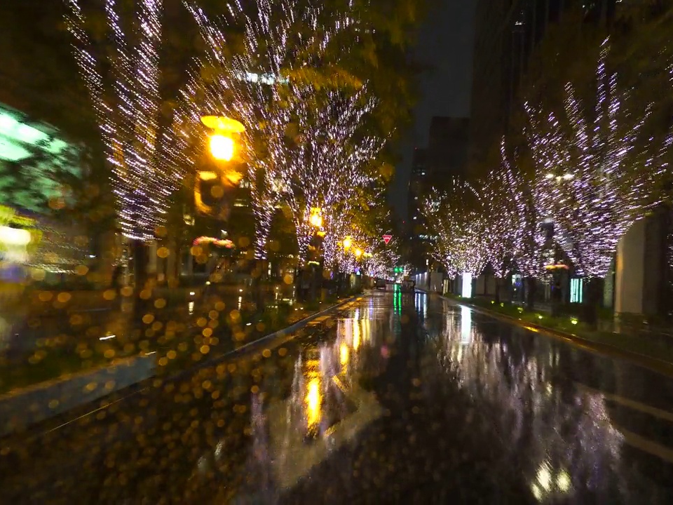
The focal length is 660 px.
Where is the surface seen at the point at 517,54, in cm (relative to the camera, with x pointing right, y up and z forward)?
(1404, 1535, 4994)

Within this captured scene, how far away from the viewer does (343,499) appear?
5.21m

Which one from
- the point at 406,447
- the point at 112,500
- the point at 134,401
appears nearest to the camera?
the point at 112,500

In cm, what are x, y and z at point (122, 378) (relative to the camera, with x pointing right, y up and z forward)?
(-325, -191, 1021)

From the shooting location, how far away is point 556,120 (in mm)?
22742

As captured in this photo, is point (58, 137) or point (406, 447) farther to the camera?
point (58, 137)

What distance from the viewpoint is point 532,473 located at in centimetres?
592

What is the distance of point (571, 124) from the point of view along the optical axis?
21.7 metres

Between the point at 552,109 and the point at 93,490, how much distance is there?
21.1m

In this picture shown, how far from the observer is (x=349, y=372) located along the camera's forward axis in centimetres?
1204

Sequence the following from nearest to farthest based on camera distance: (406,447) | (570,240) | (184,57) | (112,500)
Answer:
(112,500)
(406,447)
(184,57)
(570,240)

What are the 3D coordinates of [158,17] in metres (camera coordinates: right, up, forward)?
(-2.94, 3.89, 11.06)

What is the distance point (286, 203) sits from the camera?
25.4 metres

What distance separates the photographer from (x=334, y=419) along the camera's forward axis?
26.6ft

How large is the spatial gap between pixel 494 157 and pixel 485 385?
24.1 m

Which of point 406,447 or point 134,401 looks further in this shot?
point 134,401

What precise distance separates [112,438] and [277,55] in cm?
805

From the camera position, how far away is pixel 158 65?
12073 millimetres

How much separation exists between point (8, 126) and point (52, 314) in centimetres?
423

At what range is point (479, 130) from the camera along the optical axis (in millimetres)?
64867

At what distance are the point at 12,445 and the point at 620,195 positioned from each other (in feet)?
61.3

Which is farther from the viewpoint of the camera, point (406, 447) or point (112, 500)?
point (406, 447)

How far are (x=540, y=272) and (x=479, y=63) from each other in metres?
49.5
